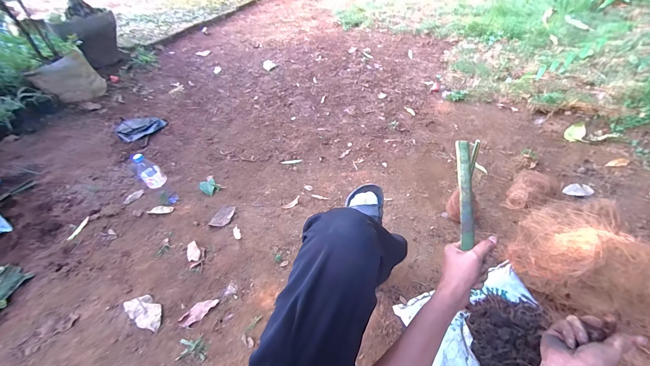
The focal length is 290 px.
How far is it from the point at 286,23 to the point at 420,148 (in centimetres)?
196.4

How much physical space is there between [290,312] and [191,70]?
81.19 inches

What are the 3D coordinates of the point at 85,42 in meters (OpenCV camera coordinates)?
(-1.333, -0.784, 1.636)

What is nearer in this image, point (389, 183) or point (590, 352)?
point (590, 352)

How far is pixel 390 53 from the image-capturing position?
2.04 metres

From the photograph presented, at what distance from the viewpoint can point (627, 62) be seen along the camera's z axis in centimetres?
157.5

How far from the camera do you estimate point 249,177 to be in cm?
121.8

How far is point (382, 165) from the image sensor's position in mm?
1213

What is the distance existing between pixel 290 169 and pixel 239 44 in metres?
1.56

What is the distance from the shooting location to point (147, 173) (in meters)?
1.06

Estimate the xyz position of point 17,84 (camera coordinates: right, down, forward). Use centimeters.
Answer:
(-160.0, -51.4, 152.7)

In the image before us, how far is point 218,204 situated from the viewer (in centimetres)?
112.5

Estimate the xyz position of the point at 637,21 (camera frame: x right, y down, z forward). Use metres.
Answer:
(2.041, -1.051, 1.914)

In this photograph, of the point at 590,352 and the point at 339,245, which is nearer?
the point at 339,245

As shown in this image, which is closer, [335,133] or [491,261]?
[491,261]

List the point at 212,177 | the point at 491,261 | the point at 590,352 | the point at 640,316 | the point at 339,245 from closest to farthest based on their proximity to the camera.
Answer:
the point at 339,245
the point at 590,352
the point at 640,316
the point at 491,261
the point at 212,177

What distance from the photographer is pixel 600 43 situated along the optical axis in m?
1.74

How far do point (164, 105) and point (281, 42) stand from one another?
1.06 metres

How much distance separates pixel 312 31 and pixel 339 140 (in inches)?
57.99

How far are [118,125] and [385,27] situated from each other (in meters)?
1.97

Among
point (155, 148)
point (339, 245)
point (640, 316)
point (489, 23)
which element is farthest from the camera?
point (489, 23)

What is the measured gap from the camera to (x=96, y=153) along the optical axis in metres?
1.40

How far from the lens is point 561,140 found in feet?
3.97
